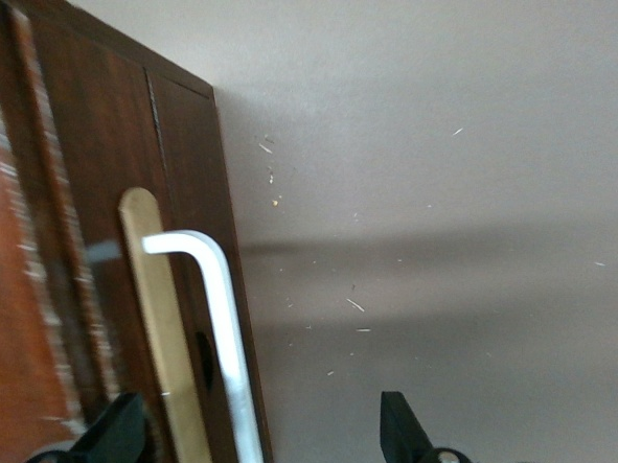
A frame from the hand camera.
**Question:** Which is more near to the fingers, the drawer at pixel 184,262 or the white handle at pixel 226,346?
a) the drawer
b) the white handle
**Answer:** b) the white handle

